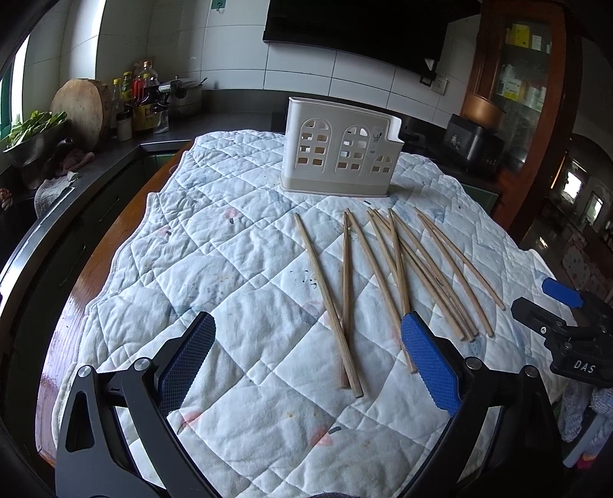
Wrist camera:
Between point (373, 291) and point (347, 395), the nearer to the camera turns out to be point (347, 395).
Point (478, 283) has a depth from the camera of 26.9 cm.
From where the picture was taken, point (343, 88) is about 99.5 cm away.
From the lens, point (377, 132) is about 31.6 cm away.
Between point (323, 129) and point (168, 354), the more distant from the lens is point (323, 129).
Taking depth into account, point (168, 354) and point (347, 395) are 13.5 cm apart.
